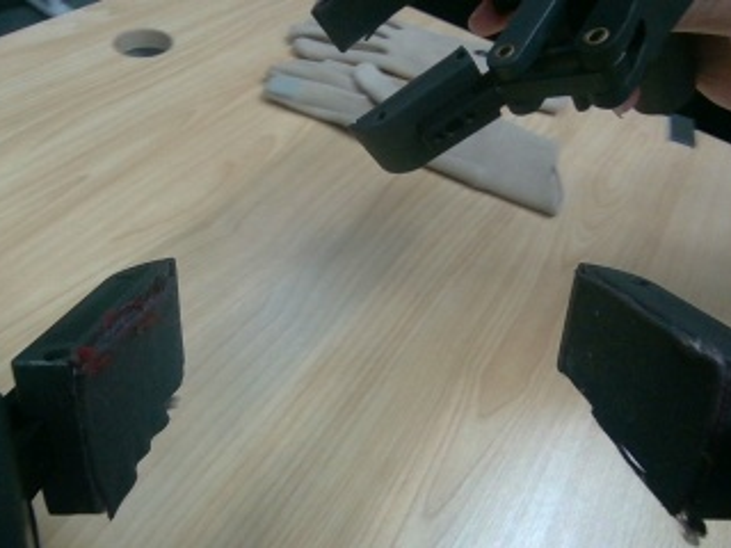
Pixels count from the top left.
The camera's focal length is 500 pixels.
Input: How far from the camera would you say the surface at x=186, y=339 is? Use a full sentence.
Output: The distance from the camera to the surface at x=186, y=339 comes out to 0.252 m.
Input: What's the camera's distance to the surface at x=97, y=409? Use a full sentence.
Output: In this image, the depth of the surface at x=97, y=409 is roughly 0.065 m.
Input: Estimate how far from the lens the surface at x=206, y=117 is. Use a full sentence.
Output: The surface at x=206, y=117 lies at roughly 0.366 m from the camera.
